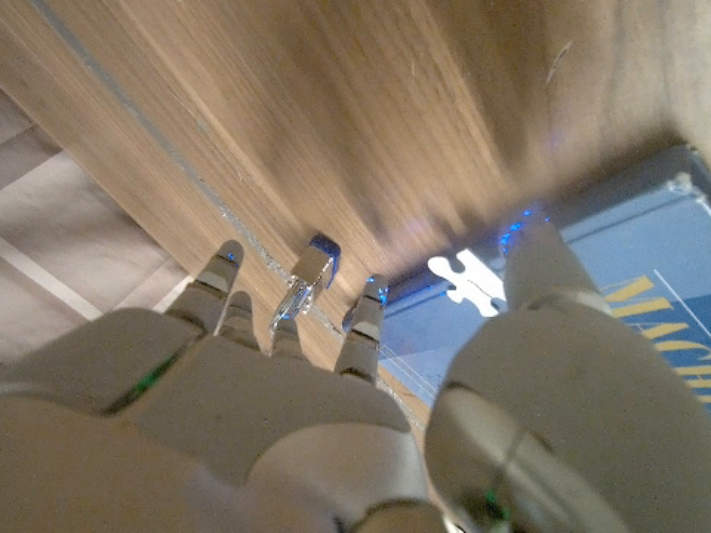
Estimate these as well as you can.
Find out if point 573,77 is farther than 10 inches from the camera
No
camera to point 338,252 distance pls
Approximately 10.2 inches
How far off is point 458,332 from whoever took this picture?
Approximately 8.3 inches
